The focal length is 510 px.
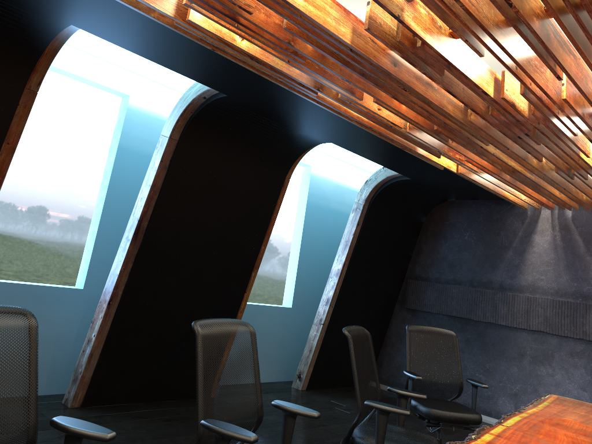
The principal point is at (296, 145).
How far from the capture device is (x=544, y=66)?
332cm

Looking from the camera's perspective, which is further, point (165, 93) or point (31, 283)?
point (165, 93)

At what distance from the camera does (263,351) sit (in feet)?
23.8

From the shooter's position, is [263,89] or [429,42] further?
[263,89]

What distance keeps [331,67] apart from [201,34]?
897 millimetres

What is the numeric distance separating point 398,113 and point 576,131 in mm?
1388

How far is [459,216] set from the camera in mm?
7984

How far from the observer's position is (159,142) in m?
5.08

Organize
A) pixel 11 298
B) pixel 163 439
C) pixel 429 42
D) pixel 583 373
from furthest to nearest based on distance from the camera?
pixel 583 373
pixel 11 298
pixel 163 439
pixel 429 42

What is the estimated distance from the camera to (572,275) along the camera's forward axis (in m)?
6.69

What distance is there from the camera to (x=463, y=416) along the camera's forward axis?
14.6 ft

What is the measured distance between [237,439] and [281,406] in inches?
26.4

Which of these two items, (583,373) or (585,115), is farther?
(583,373)

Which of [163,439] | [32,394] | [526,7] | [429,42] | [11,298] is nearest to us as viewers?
[32,394]

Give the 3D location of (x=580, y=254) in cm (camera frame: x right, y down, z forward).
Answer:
(375, 143, 670)

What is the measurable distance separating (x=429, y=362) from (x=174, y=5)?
4119 mm

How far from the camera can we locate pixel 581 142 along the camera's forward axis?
4321mm

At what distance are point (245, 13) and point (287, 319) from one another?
228 inches

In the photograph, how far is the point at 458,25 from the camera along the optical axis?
274 centimetres

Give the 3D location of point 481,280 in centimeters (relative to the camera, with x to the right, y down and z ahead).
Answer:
(273, 198, 747)

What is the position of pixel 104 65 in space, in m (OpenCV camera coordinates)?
(-2.19, -0.92, 5.80)

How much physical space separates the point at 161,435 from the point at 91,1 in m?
3.68

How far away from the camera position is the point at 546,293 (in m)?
6.84
